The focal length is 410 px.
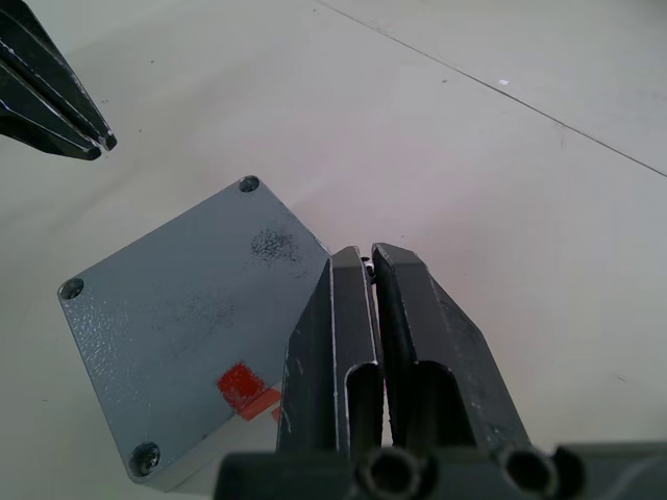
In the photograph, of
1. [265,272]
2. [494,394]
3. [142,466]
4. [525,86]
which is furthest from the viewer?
[525,86]

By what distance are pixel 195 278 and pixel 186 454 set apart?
0.048 metres

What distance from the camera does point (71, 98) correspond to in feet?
0.360

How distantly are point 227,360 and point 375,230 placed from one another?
0.370ft

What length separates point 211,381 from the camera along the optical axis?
4.11 inches

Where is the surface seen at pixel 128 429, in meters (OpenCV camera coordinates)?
(-0.051, 0.045, 0.100)

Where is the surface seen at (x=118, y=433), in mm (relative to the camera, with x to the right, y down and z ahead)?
(-53, 46, 100)

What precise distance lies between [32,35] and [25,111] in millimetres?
25

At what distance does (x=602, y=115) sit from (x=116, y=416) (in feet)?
0.910

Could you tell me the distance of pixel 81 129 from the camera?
0.110 meters

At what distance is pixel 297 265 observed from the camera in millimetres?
122

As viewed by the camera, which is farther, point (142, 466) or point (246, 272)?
point (246, 272)

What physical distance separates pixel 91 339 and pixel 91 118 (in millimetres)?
62

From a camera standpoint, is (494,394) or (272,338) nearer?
(494,394)

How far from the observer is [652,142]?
0.216 meters

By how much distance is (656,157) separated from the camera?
0.210 m

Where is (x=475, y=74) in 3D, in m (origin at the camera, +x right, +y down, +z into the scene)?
(0.096, -0.118, 0.272)

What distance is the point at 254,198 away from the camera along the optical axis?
0.465 ft

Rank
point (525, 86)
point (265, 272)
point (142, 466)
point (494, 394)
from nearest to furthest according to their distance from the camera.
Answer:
point (494, 394) < point (142, 466) < point (265, 272) < point (525, 86)

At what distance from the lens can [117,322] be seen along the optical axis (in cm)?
11.8

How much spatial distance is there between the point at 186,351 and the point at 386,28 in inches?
11.94

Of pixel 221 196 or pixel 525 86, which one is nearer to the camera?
pixel 221 196

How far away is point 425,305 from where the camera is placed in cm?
7.1
